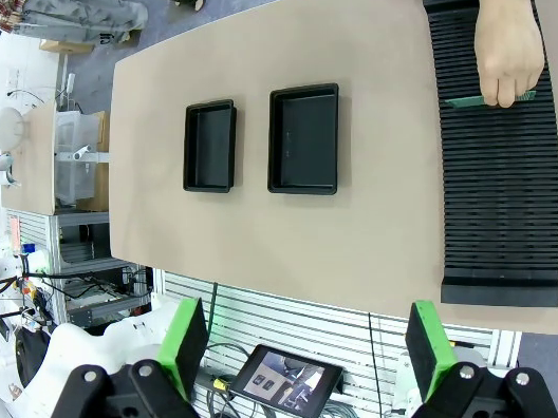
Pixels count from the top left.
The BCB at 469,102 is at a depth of 0.486 metres.
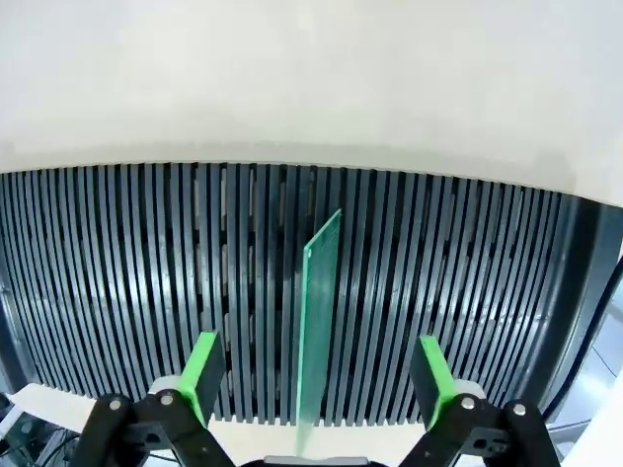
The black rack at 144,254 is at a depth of 0.194 metres.
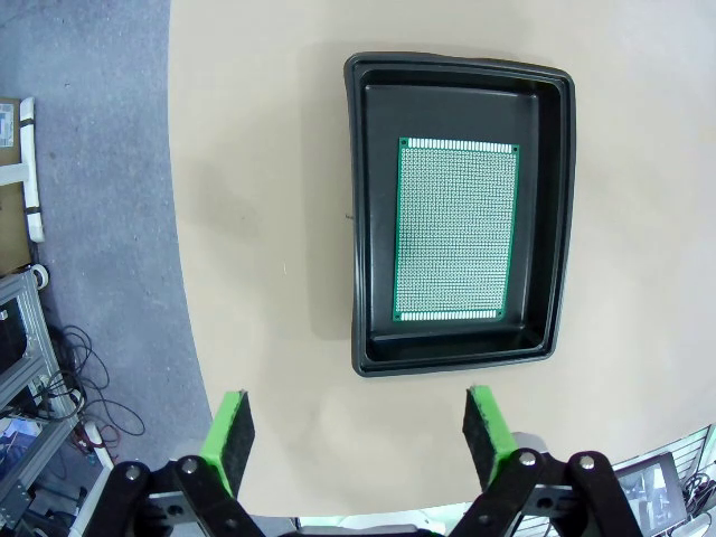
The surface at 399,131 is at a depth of 0.232 metres.
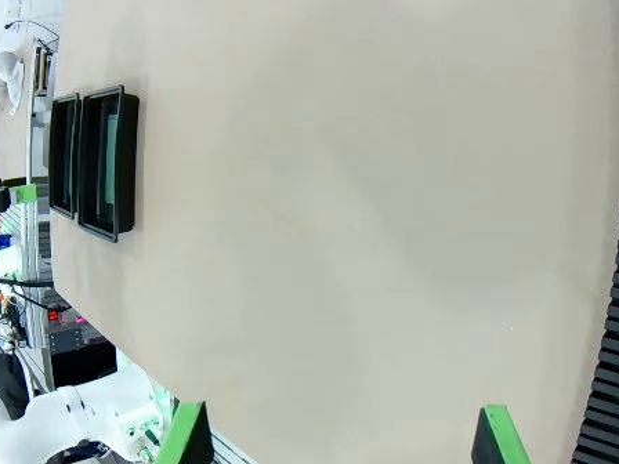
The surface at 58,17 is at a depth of 2.965 metres.
